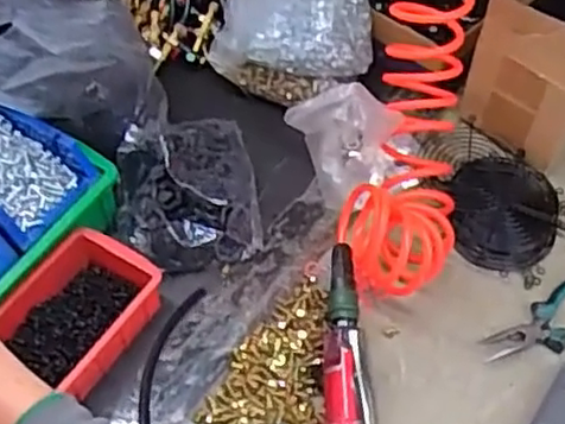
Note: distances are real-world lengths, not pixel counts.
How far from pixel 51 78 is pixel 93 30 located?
0.226 ft

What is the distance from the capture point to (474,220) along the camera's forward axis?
79.5cm

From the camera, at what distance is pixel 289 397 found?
703mm

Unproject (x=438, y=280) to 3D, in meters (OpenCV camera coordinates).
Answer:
(0.156, 0.069, 0.768)

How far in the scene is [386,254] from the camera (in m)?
0.782

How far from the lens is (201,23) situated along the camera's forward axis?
959mm

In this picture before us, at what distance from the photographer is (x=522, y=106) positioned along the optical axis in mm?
805

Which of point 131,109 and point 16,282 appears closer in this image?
point 16,282

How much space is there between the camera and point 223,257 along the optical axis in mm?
783

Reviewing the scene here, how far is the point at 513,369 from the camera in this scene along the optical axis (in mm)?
708

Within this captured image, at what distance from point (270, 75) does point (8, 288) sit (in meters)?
0.359

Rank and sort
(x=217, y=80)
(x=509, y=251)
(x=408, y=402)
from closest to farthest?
(x=408, y=402), (x=509, y=251), (x=217, y=80)

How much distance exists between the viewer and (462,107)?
2.877 feet

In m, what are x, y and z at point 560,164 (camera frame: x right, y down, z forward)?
(0.313, -0.053, 0.854)

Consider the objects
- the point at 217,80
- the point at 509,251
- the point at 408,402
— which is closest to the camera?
the point at 408,402

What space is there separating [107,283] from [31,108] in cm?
17.6

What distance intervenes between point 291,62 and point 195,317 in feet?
0.991

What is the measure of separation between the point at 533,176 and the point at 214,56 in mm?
384

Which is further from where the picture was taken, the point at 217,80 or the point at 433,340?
the point at 217,80

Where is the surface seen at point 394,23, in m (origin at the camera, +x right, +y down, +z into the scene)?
(0.132, -0.221, 0.905)

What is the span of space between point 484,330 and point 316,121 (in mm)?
265

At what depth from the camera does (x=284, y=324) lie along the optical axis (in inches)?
29.10

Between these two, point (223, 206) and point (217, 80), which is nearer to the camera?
point (223, 206)
